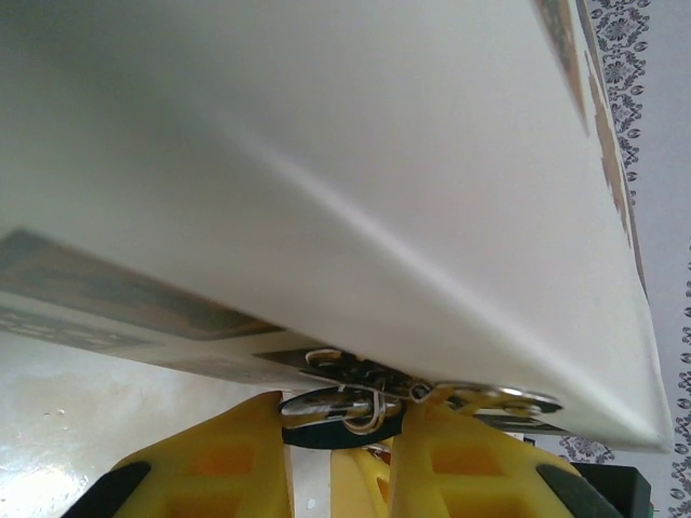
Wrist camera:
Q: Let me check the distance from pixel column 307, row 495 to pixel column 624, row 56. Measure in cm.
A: 69.6 cm
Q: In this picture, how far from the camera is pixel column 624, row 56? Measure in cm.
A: 59.1 cm
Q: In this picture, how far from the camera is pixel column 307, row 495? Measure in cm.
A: 21.7 cm
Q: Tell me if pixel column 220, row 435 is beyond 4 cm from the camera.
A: yes
